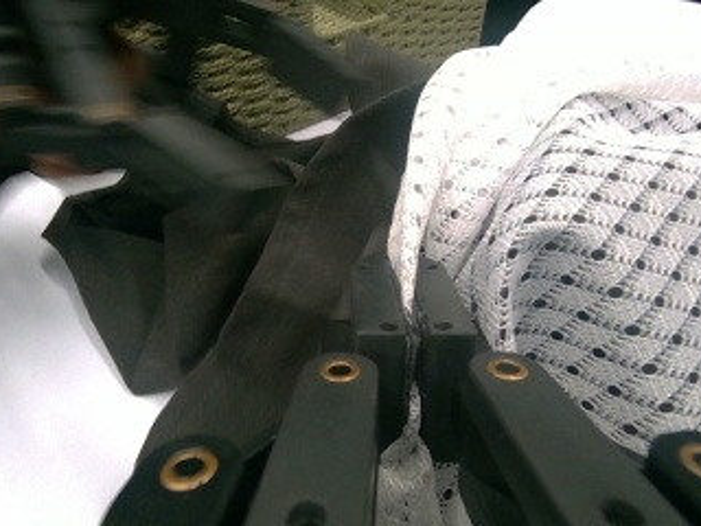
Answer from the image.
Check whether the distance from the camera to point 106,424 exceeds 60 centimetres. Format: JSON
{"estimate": false}
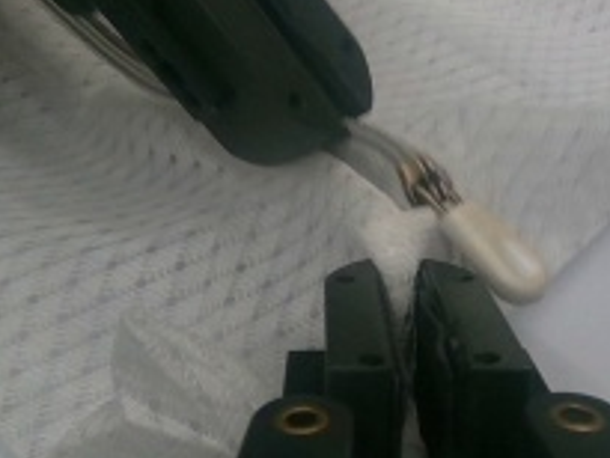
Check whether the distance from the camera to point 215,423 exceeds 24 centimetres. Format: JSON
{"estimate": false}
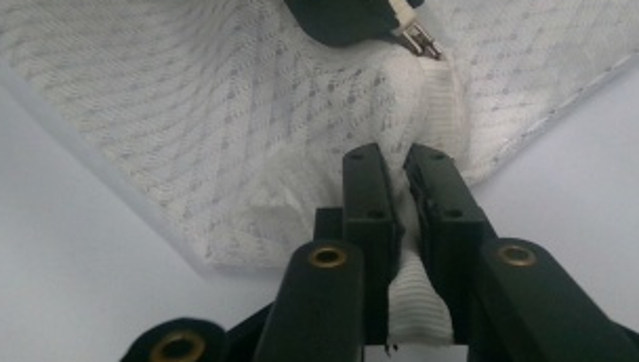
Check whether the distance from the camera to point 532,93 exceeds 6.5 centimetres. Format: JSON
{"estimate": true}
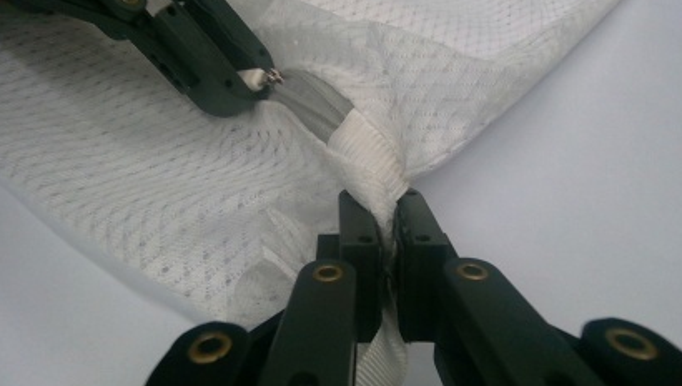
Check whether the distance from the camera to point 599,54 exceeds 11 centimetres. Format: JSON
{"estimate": true}
